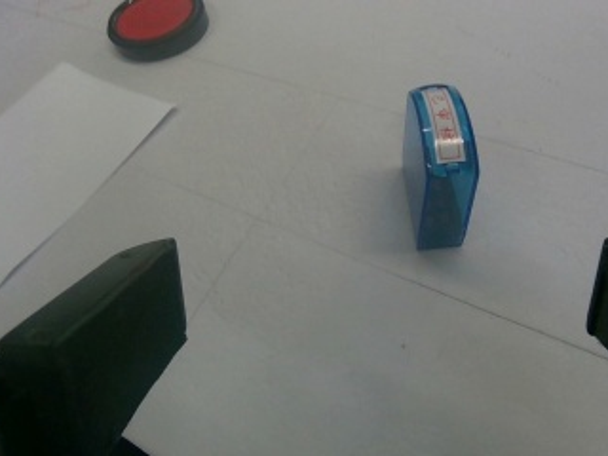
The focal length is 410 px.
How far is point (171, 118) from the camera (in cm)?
25.1
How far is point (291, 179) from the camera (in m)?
0.217
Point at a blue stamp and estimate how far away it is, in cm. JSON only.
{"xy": [439, 170], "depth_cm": 14.6}
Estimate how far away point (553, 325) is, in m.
0.167
